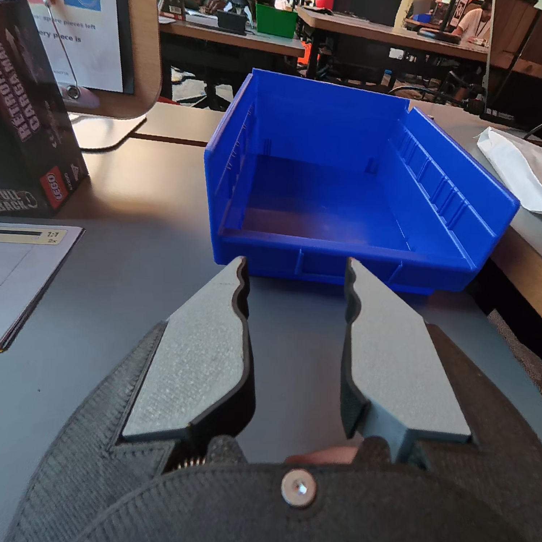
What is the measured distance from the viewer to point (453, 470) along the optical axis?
0.050 meters

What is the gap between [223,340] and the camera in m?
0.086

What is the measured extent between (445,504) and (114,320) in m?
0.215

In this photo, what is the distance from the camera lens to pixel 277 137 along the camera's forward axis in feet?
1.409

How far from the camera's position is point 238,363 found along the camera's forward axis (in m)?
0.078

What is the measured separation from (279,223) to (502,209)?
19.7 cm

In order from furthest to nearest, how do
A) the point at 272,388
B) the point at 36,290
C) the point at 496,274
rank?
the point at 496,274
the point at 36,290
the point at 272,388

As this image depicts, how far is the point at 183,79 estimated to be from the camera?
265.2cm

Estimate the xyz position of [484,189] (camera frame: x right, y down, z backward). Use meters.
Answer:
(0.170, -0.064, -0.219)

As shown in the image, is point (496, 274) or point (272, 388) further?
point (496, 274)

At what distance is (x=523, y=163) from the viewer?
28.5 cm

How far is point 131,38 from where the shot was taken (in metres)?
0.328

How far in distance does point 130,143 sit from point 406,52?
1.741 meters

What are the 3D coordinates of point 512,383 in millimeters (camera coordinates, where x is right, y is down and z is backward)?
(181, 85, -197)

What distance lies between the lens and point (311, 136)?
42.4 cm

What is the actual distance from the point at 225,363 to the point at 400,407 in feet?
0.148

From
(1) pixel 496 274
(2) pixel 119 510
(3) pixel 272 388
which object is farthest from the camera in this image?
(1) pixel 496 274

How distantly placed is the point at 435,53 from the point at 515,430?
6.344 feet

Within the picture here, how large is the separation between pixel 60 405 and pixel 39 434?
0.015 metres

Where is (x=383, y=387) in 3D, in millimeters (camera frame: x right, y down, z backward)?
(28, 29, -68)

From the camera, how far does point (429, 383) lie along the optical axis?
0.223 feet

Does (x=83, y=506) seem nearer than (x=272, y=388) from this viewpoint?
Yes

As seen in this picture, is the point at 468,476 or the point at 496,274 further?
the point at 496,274
